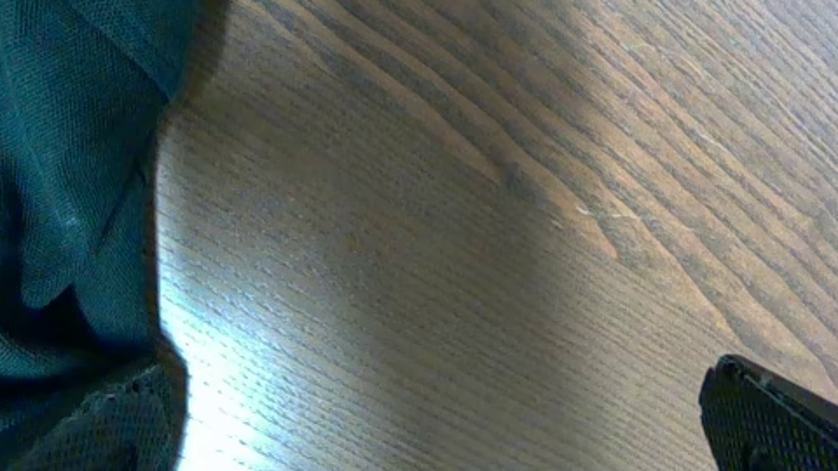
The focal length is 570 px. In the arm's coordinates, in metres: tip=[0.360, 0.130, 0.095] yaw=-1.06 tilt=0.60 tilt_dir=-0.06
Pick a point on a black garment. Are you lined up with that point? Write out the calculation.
Black garment: pixel (18, 135)
Where the gripper would land if lowered straight down: (329, 296)
Error right in the picture ≈ -0.082 m
Error up in the picture ≈ 0.047 m
Picture right, in the arm's axes = (cos(yaw), sin(yaw)) = (cos(-1.06), sin(-1.06)) = (0.489, -0.872)
Picture up, in the arm's axes = (-sin(yaw), cos(yaw)) = (0.872, 0.489)
Move = error right × picture right + error up × picture up = -0.082 × (0.489, -0.872) + 0.047 × (0.872, 0.489) = (0.001, 0.094) m
Goal = tip + move = (0.360, 0.130) + (0.001, 0.094) = (0.361, 0.224) m
Length of the move = √(0.001² + 0.094²) = 0.094 m
Lined up (within 0.02 m)? 0.094 ≥ 0.02, so no
